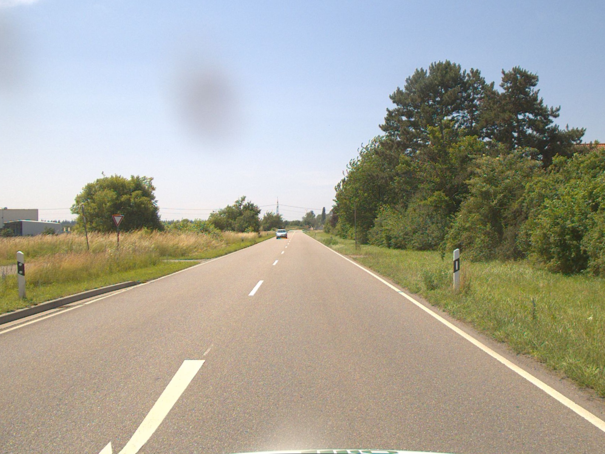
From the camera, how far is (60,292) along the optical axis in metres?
14.4

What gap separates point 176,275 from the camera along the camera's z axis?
2152cm

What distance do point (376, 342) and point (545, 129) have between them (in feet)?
92.1

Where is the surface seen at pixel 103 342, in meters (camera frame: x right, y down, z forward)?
(-2.76, 1.52, 8.53)

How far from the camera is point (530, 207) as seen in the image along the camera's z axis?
2116 centimetres

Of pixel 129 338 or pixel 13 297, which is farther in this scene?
pixel 13 297

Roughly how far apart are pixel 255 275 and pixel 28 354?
12.1 metres

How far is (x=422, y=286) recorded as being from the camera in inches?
578

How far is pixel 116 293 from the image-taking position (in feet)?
51.7

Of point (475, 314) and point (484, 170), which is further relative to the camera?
point (484, 170)

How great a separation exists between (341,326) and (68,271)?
11.5m

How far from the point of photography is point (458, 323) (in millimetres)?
9904

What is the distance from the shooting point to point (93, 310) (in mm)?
12296

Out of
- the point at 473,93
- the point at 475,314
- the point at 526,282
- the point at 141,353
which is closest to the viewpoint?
the point at 141,353

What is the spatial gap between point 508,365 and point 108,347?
500 cm

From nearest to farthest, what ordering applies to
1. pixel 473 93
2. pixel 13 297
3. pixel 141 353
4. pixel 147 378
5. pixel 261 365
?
pixel 147 378 < pixel 261 365 < pixel 141 353 < pixel 13 297 < pixel 473 93

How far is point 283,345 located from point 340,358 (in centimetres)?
107

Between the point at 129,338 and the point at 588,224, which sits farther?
the point at 588,224

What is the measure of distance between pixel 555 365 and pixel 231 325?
4.87 meters

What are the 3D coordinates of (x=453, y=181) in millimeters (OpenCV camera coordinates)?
(8617, -2504, 34578)

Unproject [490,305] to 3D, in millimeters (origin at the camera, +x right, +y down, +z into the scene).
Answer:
(3319, 1318, 10732)

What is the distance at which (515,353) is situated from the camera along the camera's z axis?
757 centimetres

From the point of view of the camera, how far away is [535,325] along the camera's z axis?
8371 mm
